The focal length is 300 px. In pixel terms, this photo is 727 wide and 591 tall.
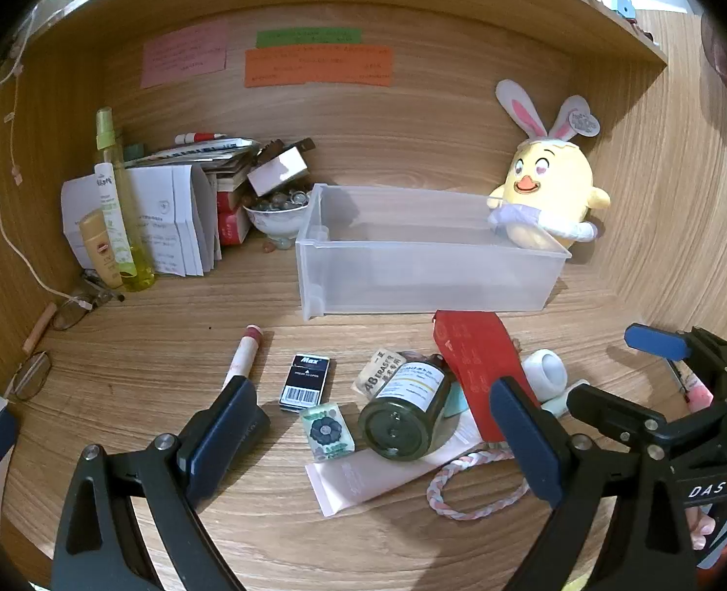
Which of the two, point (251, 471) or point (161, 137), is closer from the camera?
point (251, 471)

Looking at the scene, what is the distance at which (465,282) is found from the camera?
25.9 cm

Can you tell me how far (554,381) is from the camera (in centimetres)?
18.3

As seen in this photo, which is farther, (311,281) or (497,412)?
(311,281)

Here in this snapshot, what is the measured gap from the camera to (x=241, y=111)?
13.63 inches

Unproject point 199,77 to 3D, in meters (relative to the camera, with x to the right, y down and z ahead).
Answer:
(-0.240, -0.314, 0.300)

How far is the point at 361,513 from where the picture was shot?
13.5 centimetres

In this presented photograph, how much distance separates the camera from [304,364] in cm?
21.6

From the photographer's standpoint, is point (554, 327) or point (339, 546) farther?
point (554, 327)

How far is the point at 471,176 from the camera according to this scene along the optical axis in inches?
17.57

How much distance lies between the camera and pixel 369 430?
0.15 metres

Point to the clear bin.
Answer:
(423, 283)

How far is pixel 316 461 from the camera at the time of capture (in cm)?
16.1

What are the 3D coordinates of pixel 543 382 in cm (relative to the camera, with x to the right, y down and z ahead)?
(12.7, 6.2, 18.0)

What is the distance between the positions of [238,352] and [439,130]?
40.7cm

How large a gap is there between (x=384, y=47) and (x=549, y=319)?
41.4 cm

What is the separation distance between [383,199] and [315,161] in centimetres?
13.3

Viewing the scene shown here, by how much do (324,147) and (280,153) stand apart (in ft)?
0.28
